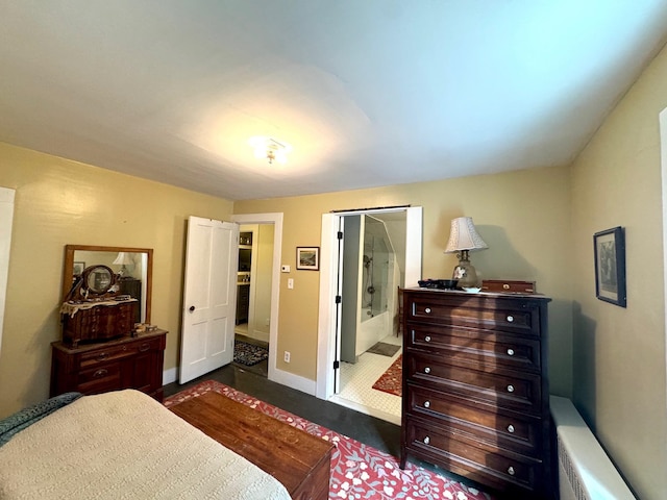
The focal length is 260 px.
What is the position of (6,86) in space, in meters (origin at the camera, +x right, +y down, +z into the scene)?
(-1.64, -0.82, 1.30)

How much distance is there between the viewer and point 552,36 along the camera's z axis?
920mm

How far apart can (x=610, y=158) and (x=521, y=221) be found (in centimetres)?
84

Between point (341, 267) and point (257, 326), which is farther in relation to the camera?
point (257, 326)

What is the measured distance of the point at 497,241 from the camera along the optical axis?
2232 mm

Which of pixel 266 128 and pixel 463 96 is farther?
pixel 266 128

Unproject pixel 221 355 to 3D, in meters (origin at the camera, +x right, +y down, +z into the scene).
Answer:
(-1.58, 1.49, 3.65)

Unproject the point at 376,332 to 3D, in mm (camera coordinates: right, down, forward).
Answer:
(826, 1582, 4945)

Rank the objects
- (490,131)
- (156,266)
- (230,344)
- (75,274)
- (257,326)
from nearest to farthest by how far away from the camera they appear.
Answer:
(490,131)
(75,274)
(156,266)
(230,344)
(257,326)

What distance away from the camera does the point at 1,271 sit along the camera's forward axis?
2033mm

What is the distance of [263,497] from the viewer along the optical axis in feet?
3.13

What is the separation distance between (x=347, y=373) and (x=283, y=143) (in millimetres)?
3101

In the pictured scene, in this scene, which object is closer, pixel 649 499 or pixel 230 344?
pixel 649 499

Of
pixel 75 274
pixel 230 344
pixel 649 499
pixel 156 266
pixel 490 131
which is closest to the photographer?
pixel 649 499

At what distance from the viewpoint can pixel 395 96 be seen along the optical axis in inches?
50.4

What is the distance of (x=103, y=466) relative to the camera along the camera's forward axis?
102 centimetres

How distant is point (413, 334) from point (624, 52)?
1791mm

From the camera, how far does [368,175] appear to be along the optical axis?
2445 millimetres

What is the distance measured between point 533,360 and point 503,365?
163 millimetres

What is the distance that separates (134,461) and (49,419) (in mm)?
648

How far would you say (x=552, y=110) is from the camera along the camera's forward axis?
137 centimetres

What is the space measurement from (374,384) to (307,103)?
10.5 ft

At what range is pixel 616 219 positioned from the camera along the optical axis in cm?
128
